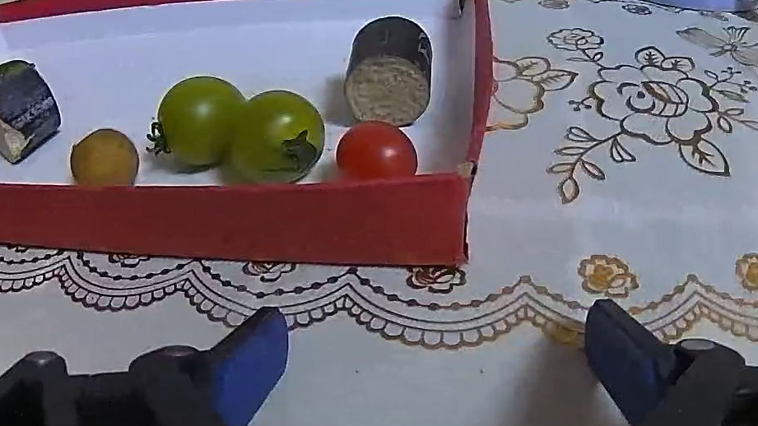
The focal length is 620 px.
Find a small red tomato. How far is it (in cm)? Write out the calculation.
Location: (373, 151)
Edges: (337, 152), (413, 146)
Apparent size = sqrt((413 - 337)**2 + (152 - 146)**2) = 76 px
Real size ~ 2.5 cm
Depth = focal length * real size / apparent size = 620 * 2.5 / 76 = 20.4 cm
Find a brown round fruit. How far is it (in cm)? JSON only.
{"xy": [104, 159], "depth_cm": 19.3}
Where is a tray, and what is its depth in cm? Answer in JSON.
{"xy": [113, 47], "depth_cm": 32.0}
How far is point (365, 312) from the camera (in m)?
0.17
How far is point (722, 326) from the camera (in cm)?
16.0
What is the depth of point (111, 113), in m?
0.26
